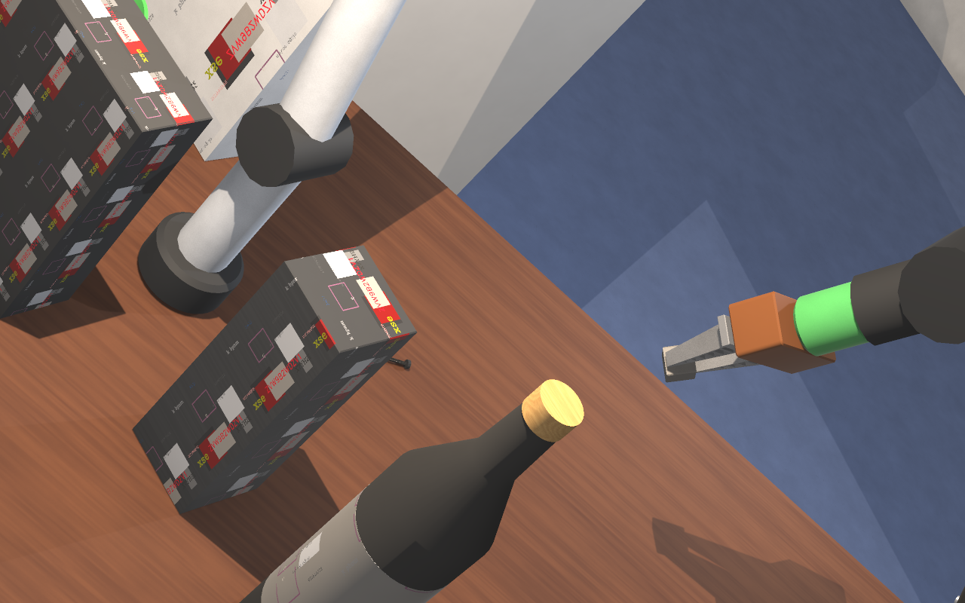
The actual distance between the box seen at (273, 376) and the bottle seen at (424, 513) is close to 143 mm.
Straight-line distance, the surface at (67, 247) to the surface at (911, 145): 3022 mm.
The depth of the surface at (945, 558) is 3058 mm.
